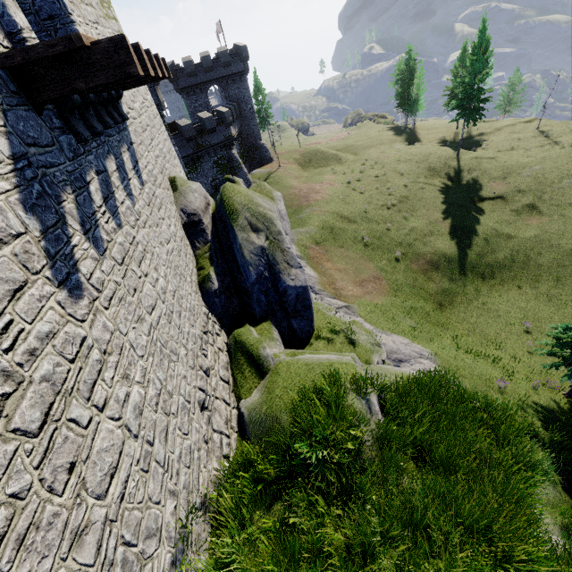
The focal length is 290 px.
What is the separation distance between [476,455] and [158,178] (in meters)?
12.7

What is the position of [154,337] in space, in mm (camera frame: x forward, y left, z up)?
(6160, 2839, -1107)

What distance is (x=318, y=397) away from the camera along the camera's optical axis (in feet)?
23.8

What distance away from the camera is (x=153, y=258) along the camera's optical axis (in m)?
7.57

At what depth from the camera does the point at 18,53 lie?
13.2 ft

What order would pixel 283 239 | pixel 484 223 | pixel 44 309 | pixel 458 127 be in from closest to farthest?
pixel 44 309 → pixel 283 239 → pixel 484 223 → pixel 458 127

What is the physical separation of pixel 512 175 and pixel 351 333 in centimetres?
3690

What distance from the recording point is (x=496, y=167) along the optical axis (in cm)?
3781

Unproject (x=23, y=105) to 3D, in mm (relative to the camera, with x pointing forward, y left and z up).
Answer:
(4371, 4009, 2752)

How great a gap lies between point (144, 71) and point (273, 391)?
26.7 ft

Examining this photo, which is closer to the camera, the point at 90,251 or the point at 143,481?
the point at 143,481

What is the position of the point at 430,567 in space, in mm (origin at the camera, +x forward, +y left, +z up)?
(4398, -2220, -4337)

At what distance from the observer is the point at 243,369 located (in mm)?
9812

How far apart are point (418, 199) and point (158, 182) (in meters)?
33.4

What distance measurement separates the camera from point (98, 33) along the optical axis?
30.2 feet

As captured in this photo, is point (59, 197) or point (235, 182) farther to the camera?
point (235, 182)

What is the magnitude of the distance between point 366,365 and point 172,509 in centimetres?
938

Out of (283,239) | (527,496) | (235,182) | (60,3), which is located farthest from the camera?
(235,182)

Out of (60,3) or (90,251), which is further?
(60,3)

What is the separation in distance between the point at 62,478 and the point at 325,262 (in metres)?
23.8

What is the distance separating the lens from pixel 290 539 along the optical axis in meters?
4.77

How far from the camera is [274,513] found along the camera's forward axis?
570 centimetres

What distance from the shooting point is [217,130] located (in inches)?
1446
